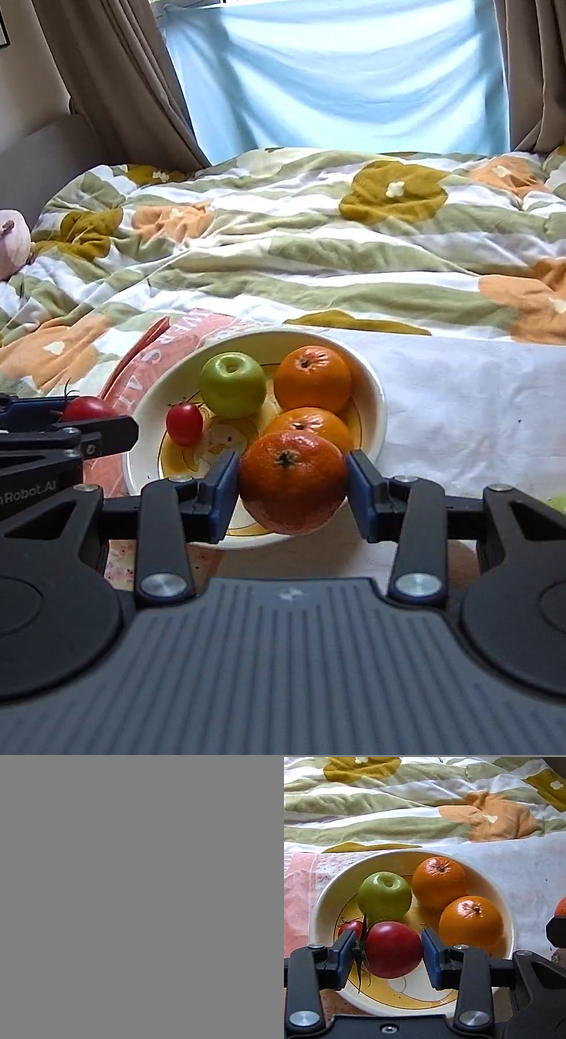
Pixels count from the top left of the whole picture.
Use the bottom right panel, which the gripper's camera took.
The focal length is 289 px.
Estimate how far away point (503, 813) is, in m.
0.75
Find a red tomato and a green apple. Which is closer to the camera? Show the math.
Red tomato: pixel (394, 949), depth ≈ 13.5 cm
Green apple: pixel (384, 896), depth ≈ 26.8 cm
Comparison: 13.5 < 26.8
Answer: red tomato
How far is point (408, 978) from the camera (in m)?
0.25
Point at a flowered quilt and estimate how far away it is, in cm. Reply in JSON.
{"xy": [315, 795], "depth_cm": 79.0}
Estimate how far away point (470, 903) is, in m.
0.25
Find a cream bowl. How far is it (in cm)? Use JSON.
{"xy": [324, 903], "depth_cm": 28.4}
